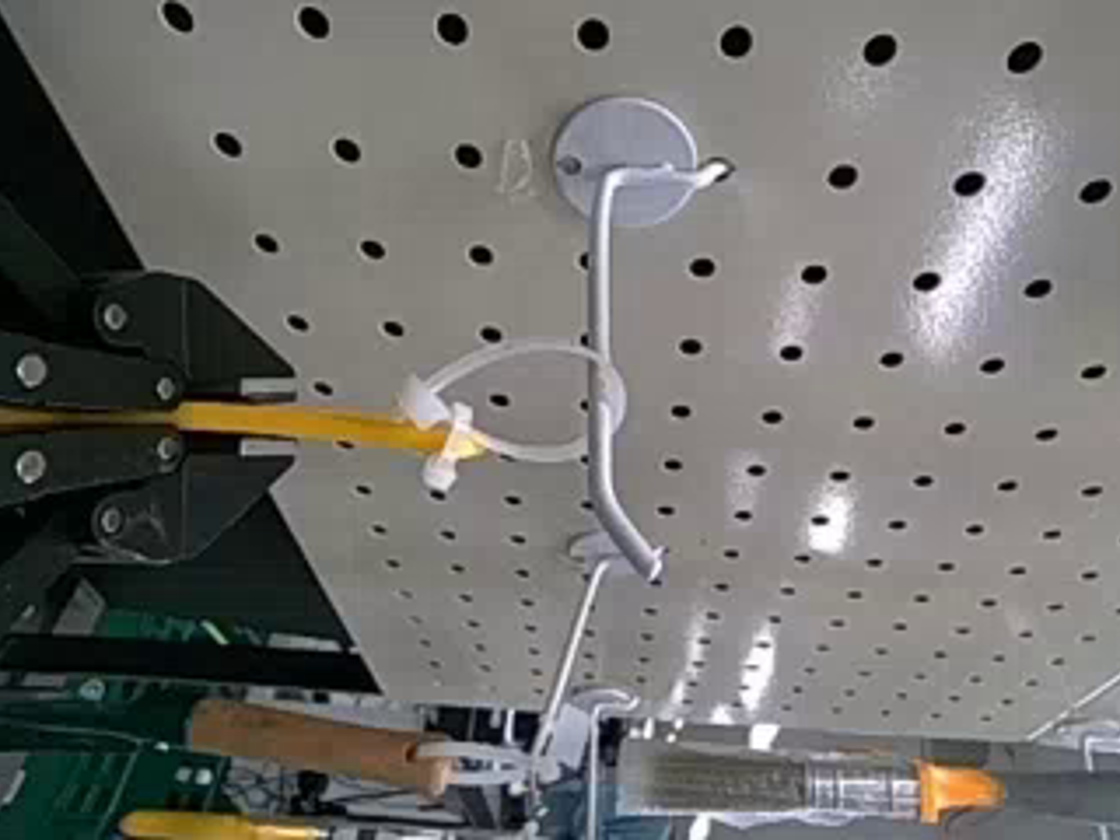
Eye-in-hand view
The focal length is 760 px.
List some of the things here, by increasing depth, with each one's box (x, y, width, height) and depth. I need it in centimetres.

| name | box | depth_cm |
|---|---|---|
| metal pegboard hook | [553, 98, 179, 483] | 17.3 |
| wooden handle tool | [186, 700, 269, 98] | 25.7 |

